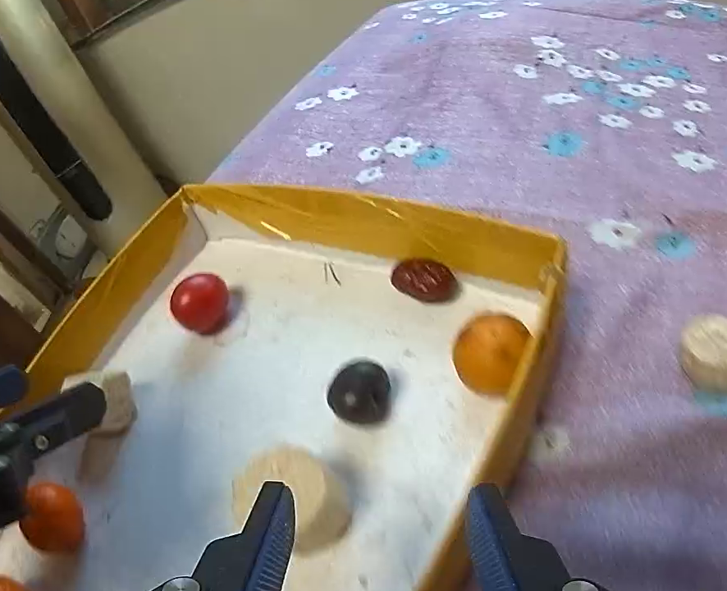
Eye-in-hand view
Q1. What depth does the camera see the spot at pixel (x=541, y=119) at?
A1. 31.3 cm

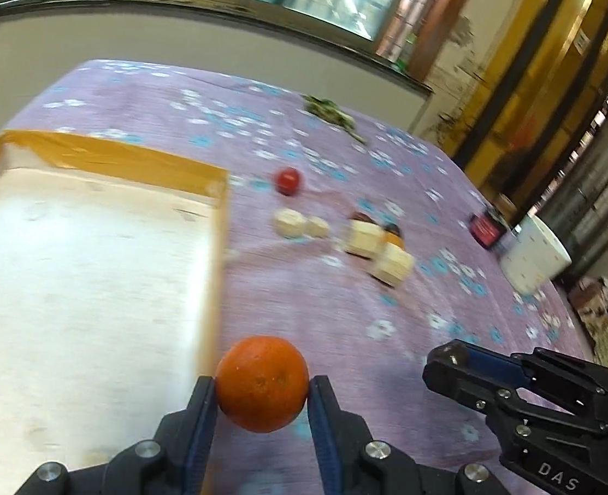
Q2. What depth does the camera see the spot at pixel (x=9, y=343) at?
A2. 13.5 cm

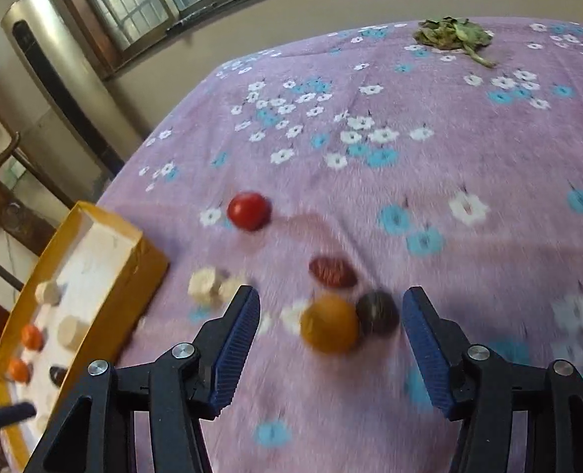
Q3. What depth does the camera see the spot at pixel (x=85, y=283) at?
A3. 31.2 cm

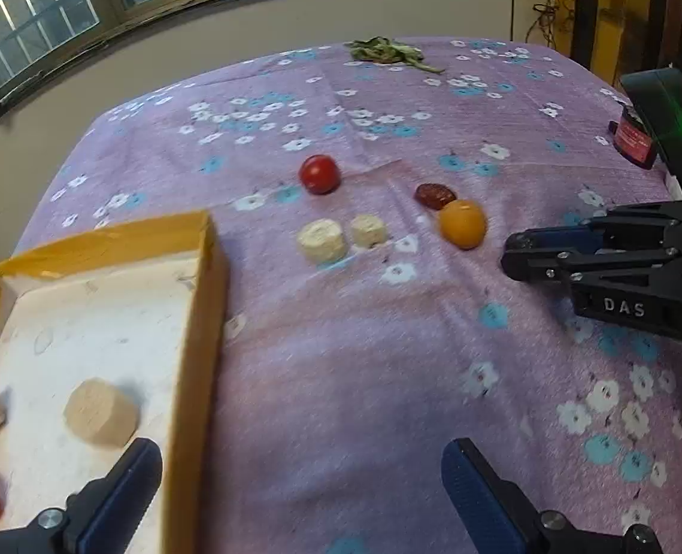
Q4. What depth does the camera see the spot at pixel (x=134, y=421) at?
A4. 17.0 cm

